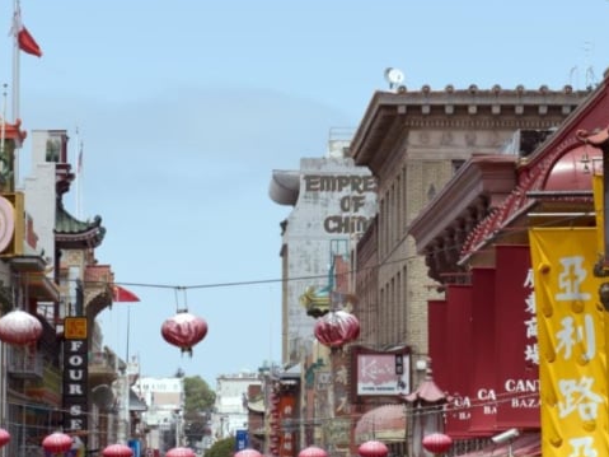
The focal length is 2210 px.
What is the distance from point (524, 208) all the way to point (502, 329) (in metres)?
2.11

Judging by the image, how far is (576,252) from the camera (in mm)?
27970

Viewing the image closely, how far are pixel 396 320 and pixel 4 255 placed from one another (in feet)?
47.5

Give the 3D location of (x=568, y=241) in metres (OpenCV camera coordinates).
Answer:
(3.31, 0.16, 28.07)

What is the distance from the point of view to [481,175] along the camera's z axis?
49291mm

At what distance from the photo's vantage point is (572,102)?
6967cm

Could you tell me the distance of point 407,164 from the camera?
71.9m

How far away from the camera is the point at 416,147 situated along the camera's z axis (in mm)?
71598

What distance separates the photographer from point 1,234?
64.8 metres

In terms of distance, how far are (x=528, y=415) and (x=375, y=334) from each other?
147ft

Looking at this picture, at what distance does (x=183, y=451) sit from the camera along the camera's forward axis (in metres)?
49.5

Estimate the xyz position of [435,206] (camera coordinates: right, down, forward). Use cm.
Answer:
(329, -54, 5620)

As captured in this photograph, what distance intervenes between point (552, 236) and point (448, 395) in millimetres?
12832

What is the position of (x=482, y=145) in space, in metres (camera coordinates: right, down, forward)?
(5.68, -2.64, 71.39)

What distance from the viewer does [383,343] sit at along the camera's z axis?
76.3m

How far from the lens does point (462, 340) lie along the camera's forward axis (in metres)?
40.3

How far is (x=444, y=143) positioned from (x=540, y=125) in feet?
10.8

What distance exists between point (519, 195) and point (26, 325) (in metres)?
9.07
